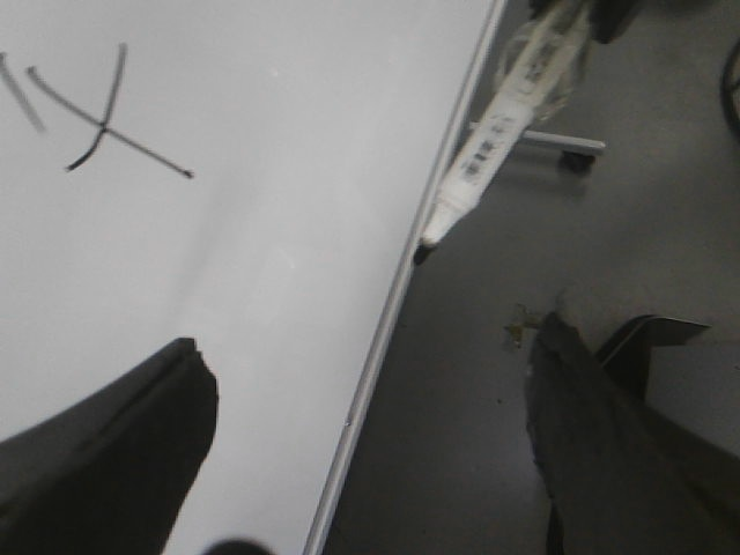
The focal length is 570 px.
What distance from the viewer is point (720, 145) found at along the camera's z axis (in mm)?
1196

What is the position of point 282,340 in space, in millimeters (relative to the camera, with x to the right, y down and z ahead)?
(-65, 65, 415)

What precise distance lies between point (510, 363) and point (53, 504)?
3.697 feet

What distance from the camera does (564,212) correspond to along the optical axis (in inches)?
48.02

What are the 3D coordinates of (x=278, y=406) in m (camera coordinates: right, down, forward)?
(-0.067, 0.112, 0.413)

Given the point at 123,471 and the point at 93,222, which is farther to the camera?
the point at 93,222

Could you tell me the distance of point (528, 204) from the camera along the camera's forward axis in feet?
4.076

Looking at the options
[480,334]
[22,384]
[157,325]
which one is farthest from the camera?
[480,334]

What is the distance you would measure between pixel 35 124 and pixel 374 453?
3.122ft

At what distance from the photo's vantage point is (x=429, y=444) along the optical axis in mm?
1106

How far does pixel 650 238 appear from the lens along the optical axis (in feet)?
3.809

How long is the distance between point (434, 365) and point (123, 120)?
91.4 centimetres

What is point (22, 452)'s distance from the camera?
7.0 cm

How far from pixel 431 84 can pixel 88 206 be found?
12.32 inches

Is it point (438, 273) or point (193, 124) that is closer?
point (193, 124)

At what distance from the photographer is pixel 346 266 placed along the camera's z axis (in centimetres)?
45.4

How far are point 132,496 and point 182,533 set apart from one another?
13.00 inches

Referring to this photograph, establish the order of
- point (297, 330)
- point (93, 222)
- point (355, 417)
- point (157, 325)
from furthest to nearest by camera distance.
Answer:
point (355, 417) → point (297, 330) → point (157, 325) → point (93, 222)

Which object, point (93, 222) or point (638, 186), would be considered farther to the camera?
point (638, 186)

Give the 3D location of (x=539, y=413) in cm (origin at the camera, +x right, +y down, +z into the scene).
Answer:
(3.2, 3.0, 10.7)

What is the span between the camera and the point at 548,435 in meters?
0.103

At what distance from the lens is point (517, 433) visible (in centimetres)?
108.2
